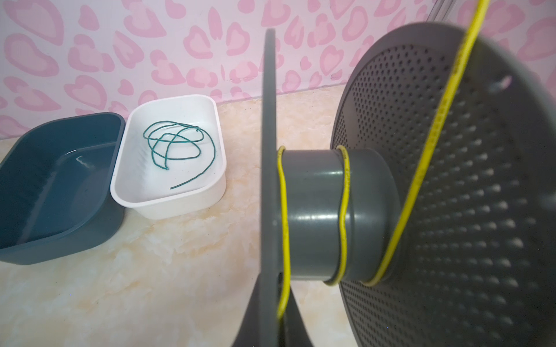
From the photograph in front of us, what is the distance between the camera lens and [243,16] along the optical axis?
0.43 metres

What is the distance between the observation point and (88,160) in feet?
1.27

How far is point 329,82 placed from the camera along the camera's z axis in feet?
1.99

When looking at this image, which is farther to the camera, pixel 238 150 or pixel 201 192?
pixel 238 150

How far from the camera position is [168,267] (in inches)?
10.78

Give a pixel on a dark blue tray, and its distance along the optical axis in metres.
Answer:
(60, 237), 0.232 metres

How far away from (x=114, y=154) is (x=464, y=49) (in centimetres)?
39.7

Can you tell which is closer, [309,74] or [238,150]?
[238,150]

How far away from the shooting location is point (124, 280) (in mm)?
263

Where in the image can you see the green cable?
(177, 151)

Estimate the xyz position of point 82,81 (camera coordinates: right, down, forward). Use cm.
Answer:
(-41.1, -18.8, 42.5)

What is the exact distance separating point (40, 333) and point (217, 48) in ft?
1.73

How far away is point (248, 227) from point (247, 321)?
0.814ft

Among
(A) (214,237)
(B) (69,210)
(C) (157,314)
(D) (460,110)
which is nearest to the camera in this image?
(D) (460,110)

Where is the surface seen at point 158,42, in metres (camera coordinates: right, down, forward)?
(-0.240, -0.262, 0.416)

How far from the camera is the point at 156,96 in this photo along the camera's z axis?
1.607 feet

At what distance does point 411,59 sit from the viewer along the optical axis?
0.09 meters

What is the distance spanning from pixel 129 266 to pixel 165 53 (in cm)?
40.6

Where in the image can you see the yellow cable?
(344, 209)

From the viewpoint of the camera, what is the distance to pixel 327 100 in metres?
0.53
